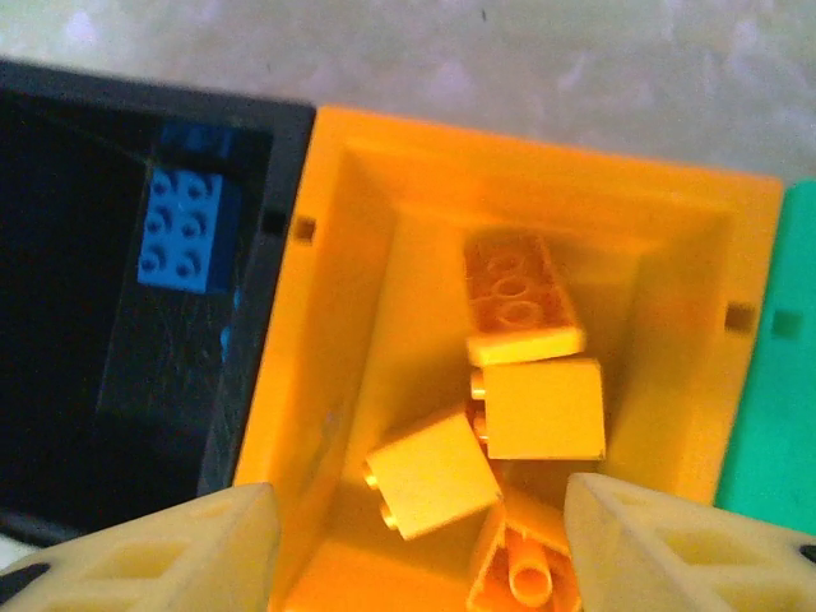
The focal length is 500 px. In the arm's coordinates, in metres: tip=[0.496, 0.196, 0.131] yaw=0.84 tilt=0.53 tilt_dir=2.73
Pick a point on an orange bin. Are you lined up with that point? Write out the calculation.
Orange bin: at (346, 320)
Where the gripper would land: (461, 428)
Offset right in the image ≈ -0.038 m
Offset up in the image ≈ 0.037 m
Image right, in the arm's axes = (cos(yaw), sin(yaw)) = (cos(0.84), sin(0.84)) = (0.667, 0.745)
Image up, in the arm's axes = (-sin(yaw), cos(yaw)) = (-0.745, 0.667)
Move = offset right · image right + offset up · image up = -0.038 · (0.667, 0.745) + 0.037 · (-0.745, 0.667) = (-0.053, -0.004) m
New position = tip + move = (0.496, 0.196) + (-0.053, -0.004) = (0.443, 0.192) m
Length of the move = √((-0.053)² + (-0.004)²) = 0.053 m
Lined up (within 0.02 m)? 0.053 ≥ 0.02, so no
